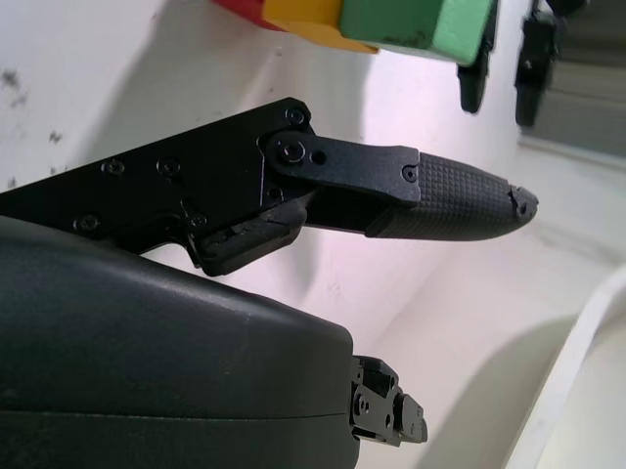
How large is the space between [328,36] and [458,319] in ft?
2.672

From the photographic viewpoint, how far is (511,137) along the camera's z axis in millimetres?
778

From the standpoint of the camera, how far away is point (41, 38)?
17.5 cm

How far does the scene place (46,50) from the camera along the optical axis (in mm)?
178

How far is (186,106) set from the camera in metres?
0.242

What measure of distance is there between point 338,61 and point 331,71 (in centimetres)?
1.2

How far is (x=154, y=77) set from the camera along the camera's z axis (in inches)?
8.63

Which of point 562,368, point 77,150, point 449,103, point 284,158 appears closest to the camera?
point 284,158

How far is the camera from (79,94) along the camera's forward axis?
0.196 m

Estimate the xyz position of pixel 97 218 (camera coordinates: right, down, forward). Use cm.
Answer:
(-4.2, -0.3, 7.1)

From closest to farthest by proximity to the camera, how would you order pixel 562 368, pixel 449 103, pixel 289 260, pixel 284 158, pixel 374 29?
pixel 284 158, pixel 374 29, pixel 289 260, pixel 449 103, pixel 562 368

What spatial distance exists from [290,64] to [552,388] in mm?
657

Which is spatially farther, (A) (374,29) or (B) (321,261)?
(B) (321,261)

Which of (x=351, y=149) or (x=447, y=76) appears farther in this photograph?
(x=447, y=76)

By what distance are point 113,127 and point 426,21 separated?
6.85 inches

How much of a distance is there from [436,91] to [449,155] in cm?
14.4

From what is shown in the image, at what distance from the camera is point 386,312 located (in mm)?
741

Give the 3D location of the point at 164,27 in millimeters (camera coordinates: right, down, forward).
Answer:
(-87, -115, 211)

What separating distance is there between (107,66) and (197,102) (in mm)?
57

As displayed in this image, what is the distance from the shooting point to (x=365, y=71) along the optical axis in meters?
0.353

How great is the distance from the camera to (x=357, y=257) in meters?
0.524

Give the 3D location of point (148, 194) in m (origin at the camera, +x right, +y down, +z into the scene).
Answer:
(-0.034, -0.008, 0.075)

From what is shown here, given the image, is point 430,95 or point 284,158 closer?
point 284,158
